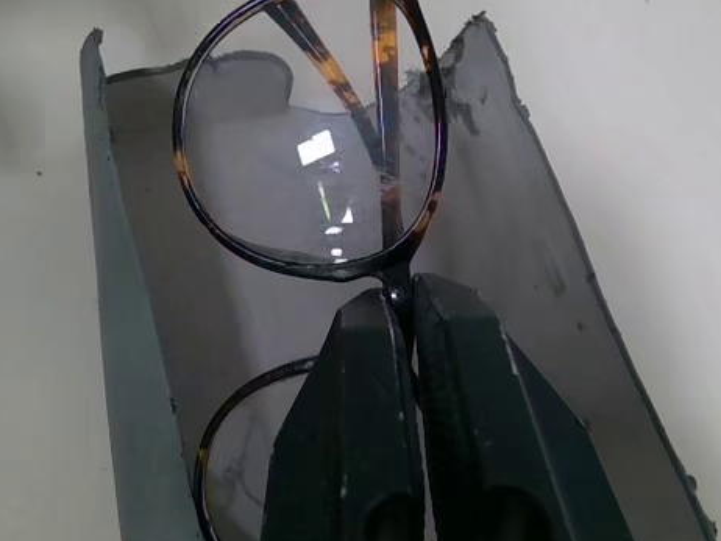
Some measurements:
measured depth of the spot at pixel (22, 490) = 5 inches
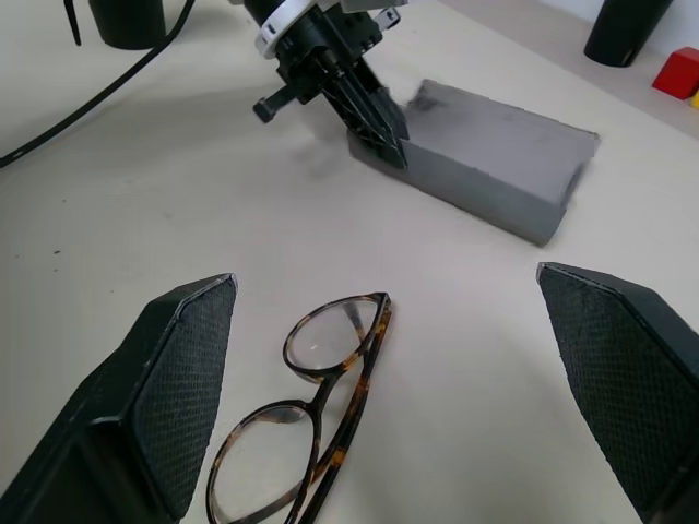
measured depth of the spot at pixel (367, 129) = 11 inches
